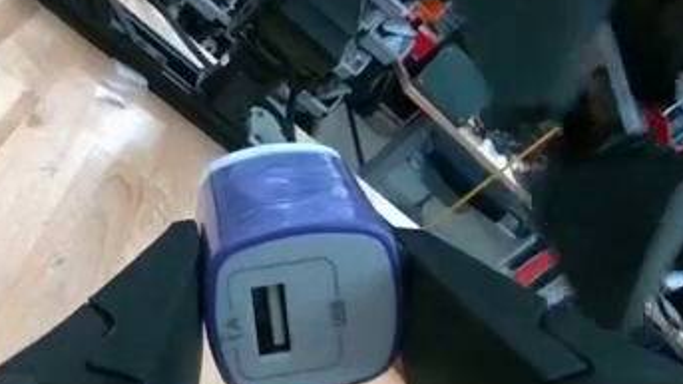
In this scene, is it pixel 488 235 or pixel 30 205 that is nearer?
pixel 30 205

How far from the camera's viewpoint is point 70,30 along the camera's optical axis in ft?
1.625

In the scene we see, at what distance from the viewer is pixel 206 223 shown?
9.9 cm

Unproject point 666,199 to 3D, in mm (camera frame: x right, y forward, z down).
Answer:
(89, 197, 2)

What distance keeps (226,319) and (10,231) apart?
27.1 centimetres

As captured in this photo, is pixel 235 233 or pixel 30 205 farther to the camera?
pixel 30 205

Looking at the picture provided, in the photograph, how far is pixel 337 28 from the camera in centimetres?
52.4

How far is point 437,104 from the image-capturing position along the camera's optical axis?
7.233 feet

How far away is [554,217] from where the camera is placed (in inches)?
7.77

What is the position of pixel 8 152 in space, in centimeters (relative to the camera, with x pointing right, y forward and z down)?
(-19.3, 34.6, -2.2)

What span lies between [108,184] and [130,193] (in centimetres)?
1.7

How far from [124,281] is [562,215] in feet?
0.486

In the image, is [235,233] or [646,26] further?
[646,26]

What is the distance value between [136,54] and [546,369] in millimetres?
511

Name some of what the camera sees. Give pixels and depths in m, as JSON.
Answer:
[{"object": "plug-in charger block", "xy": [293, 277], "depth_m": 0.088}]

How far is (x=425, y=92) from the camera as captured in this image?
7.178 ft

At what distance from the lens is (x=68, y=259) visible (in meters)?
0.331

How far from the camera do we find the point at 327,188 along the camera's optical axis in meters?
0.099
